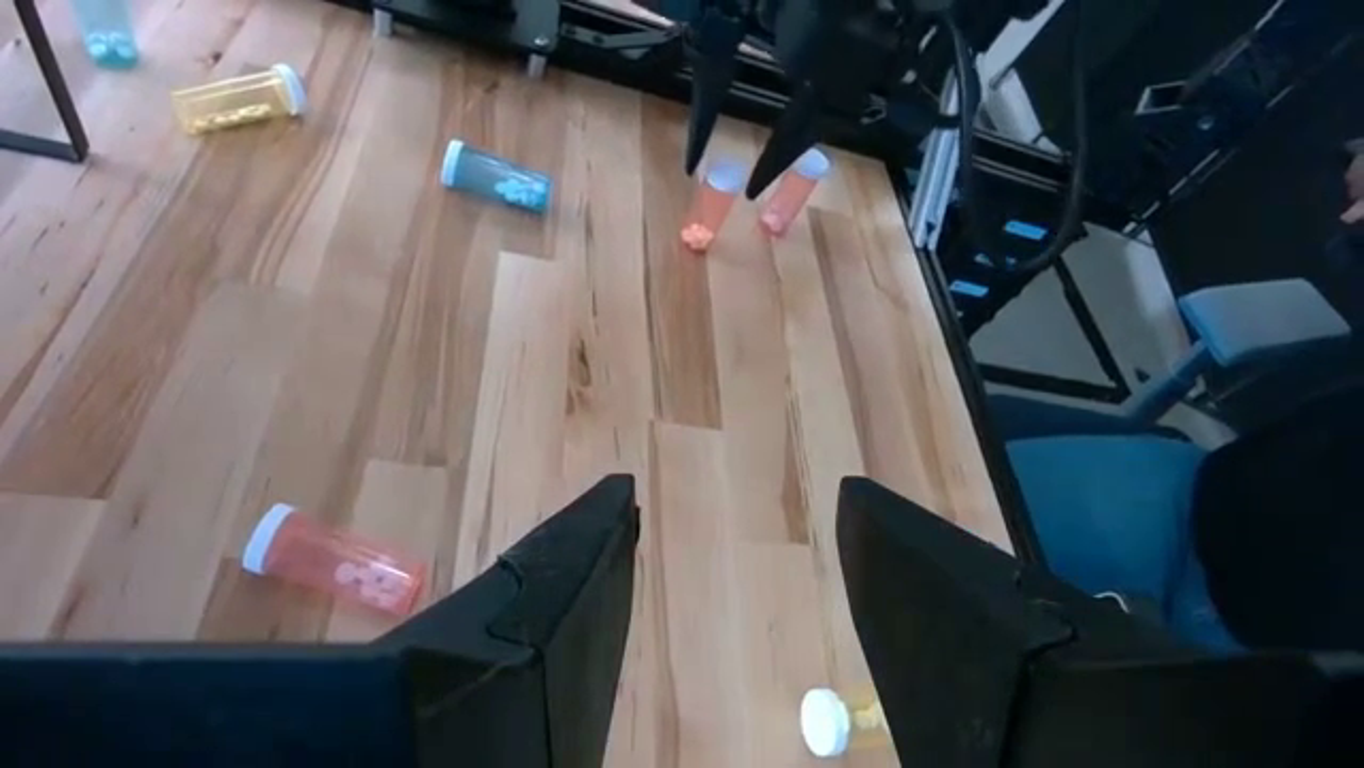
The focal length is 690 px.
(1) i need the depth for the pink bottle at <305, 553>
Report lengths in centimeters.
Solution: About 26.6 centimeters from the camera.
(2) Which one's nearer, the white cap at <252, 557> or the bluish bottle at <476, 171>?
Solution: Going with the white cap.
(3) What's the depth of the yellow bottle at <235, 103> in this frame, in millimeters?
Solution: Its depth is about 381 millimeters.
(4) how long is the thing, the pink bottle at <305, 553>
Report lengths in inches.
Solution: Somewhere around 2.6 inches.
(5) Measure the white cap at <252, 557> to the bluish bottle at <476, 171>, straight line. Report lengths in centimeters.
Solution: 25.0 centimeters or so.
